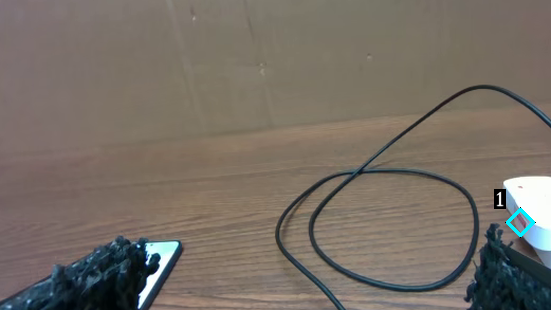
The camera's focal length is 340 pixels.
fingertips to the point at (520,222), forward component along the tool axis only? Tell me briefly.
Approximately 16.7 cm.
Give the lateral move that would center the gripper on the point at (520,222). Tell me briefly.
18.0 cm right.
